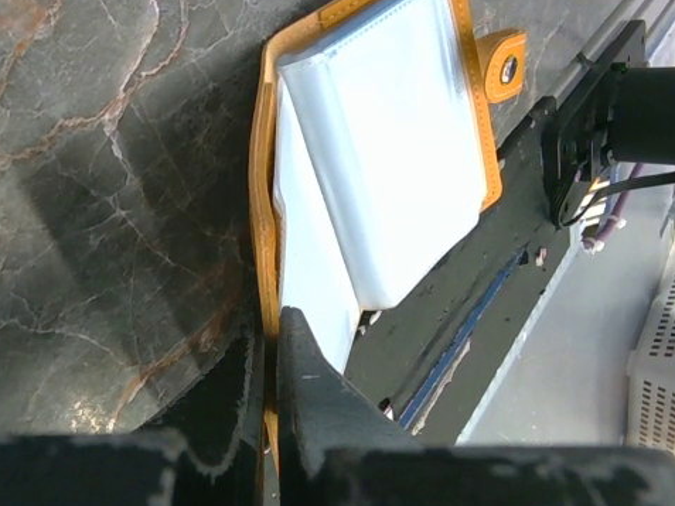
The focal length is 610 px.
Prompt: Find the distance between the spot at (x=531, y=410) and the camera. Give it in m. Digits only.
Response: 0.43

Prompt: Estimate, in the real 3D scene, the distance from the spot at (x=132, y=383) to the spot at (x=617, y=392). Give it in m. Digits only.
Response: 0.63

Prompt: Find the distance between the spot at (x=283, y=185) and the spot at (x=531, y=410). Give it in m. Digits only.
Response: 0.32

